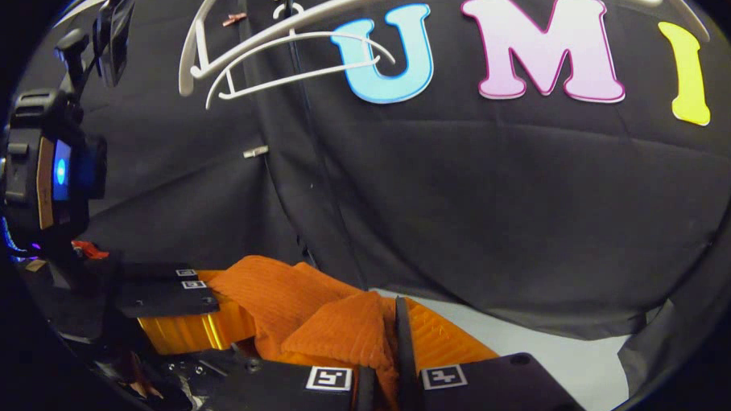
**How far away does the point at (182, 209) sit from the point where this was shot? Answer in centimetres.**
94.2 cm

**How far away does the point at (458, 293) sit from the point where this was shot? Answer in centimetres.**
97.5 cm

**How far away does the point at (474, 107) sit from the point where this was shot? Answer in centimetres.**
54.7 cm

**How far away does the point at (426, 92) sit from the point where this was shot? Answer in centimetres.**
59.6 cm

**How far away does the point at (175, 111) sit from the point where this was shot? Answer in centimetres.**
74.3 cm

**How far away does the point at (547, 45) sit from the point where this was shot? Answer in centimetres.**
34.1 cm

